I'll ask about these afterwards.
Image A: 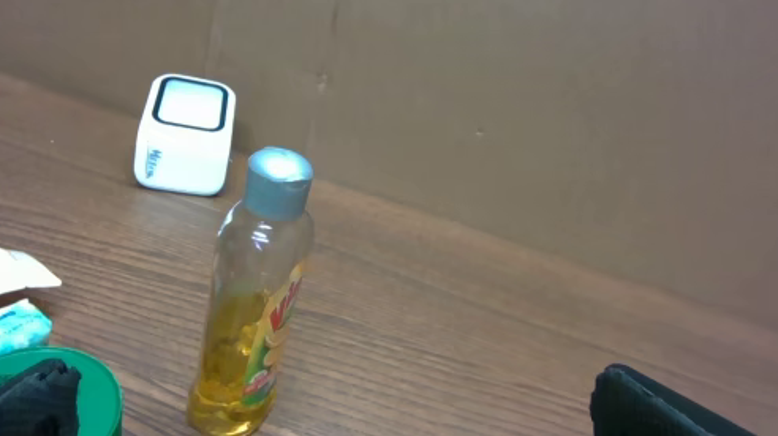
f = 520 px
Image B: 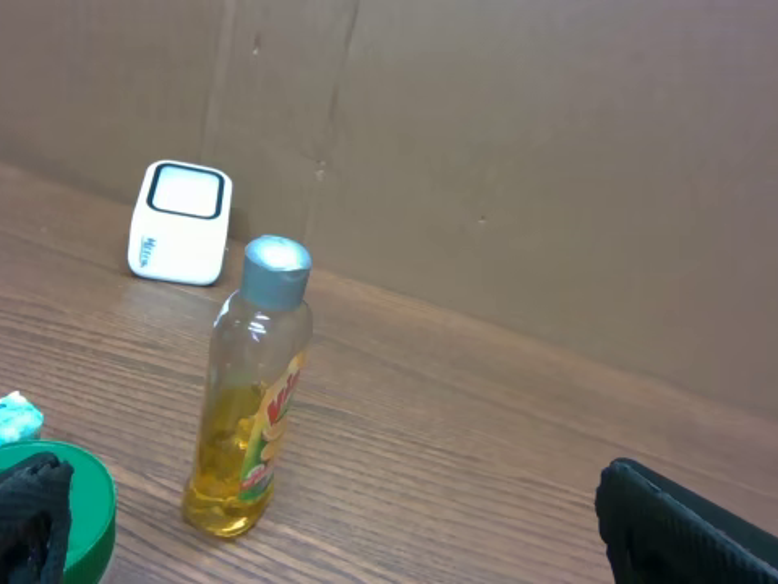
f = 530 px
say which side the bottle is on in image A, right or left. Left
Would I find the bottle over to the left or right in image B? Left
